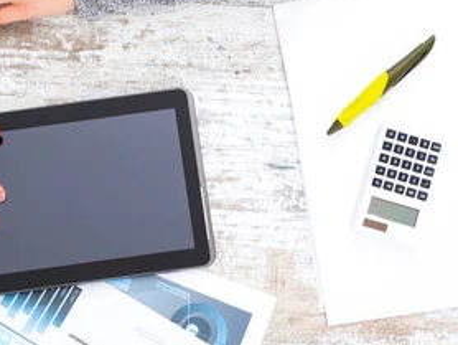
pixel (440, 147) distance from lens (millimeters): 927
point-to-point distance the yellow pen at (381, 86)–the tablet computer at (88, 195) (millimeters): 295
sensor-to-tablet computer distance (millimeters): 923
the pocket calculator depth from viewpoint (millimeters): 923
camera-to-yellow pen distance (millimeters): 925
